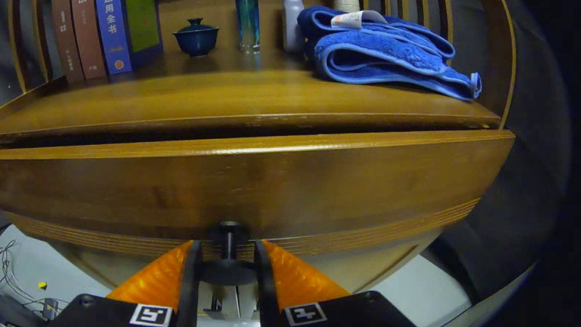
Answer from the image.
The distance between the lens and the small lidded cup at (196, 37) is 27.3 cm.
The segment joining the folded blue towel at (384, 54) and the small lidded cup at (196, 37) has a length of 25.6 cm.
The 3D distance between the spot at pixel (96, 12) and the dark knob at (229, 269) comes to 35.9 cm.
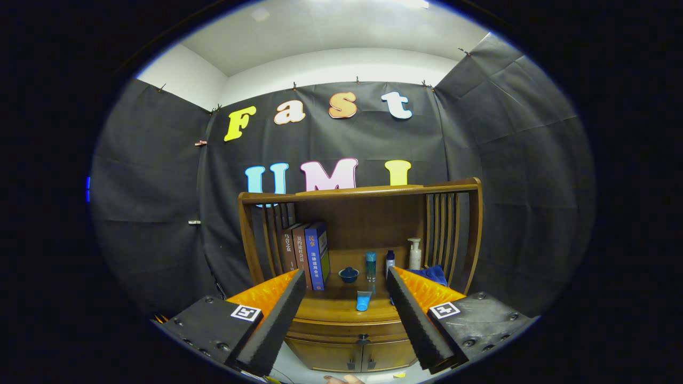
The distance between the lens and the little dark bowl at (348, 275) is 57.4 cm.
The segment joining the spot at pixel (430, 260) and the spot at pixel (357, 225) has a length of 34.1 cm.
The 3D distance between the little dark bowl at (348, 275) and the blue tube at (364, 301) comes to 15.5 cm.
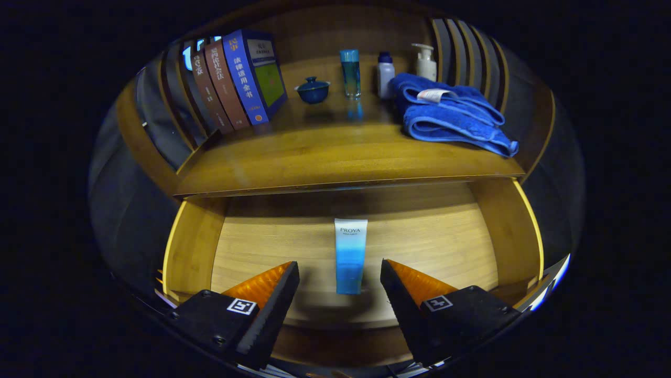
The distance between the lens and the small blue lidded cup at (312, 90) is 26.1 cm.
The segment joining the spot at pixel (314, 301) and the folded blue towel at (450, 115) has a length of 31.9 cm.
The 3D distance between the spot at pixel (283, 185) and the small blue lidded cup at (312, 90) comes to 23.9 cm.
